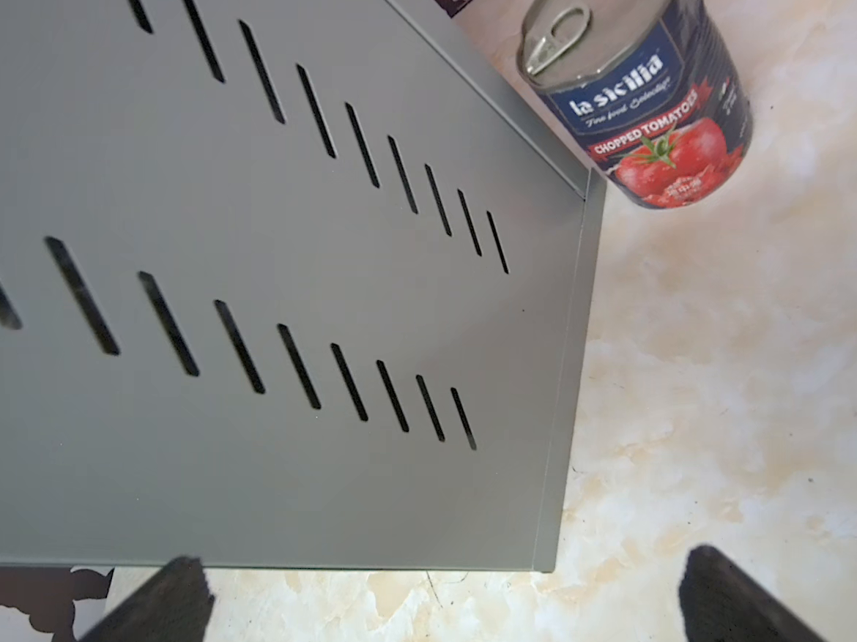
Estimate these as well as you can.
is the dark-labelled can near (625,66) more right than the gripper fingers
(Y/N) Y
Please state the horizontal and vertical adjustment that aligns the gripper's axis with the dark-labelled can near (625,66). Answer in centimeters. 7.4 cm to the right / 7.6 cm up
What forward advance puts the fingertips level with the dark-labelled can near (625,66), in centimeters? 14.7 cm
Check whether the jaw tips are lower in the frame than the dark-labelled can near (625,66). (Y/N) Y
